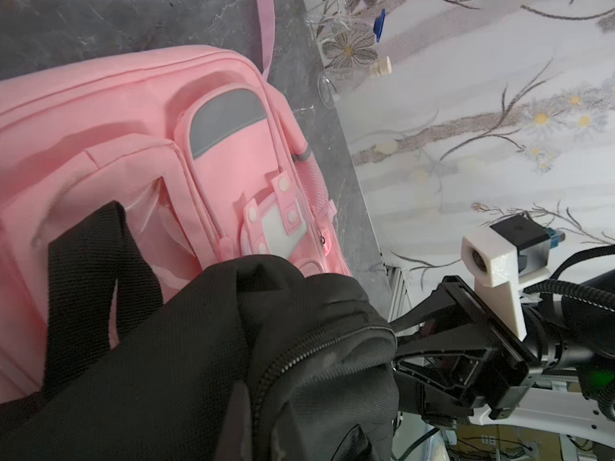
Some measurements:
The depth of the point at (310, 142) is 53.1cm.
Relative to the camera, the point at (520, 51) sits at a depth of 57.9cm.
From the viewpoint of this photo, the point at (334, 114) is 64.7cm away.
The direct distance between the point at (366, 153) and the point at (231, 117) works out to 54.5cm.
Seen from the camera, the point at (366, 153) lies at a depth of 75.5cm.
When the point at (381, 217) and the point at (231, 117) are compared by camera distance, the farther is the point at (381, 217).
The depth of the point at (380, 216) is 83.2cm.
